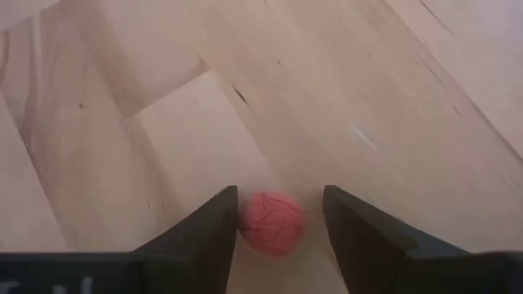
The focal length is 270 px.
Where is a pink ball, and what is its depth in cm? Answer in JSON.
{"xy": [271, 216], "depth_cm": 10.1}
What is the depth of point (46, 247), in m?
0.11
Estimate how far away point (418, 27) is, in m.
0.12
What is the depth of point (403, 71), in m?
0.12
